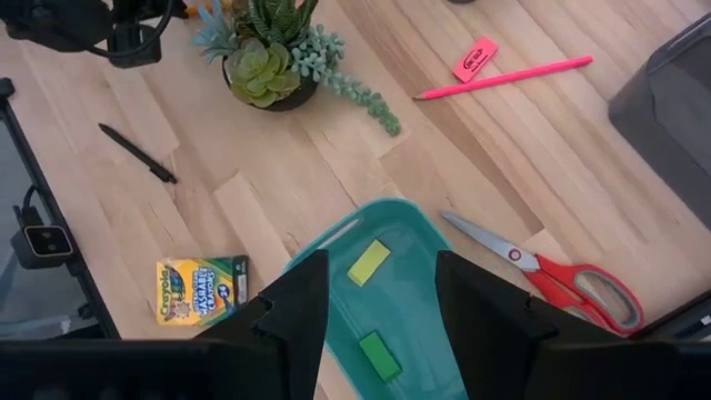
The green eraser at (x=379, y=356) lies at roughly 0.360 m from the camera.
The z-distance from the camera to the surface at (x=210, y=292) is 0.391 m.
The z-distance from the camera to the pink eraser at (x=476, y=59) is 0.368 m.
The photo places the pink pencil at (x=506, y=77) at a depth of 0.360 m.
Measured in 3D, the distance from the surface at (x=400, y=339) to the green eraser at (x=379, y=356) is 0.027 m.
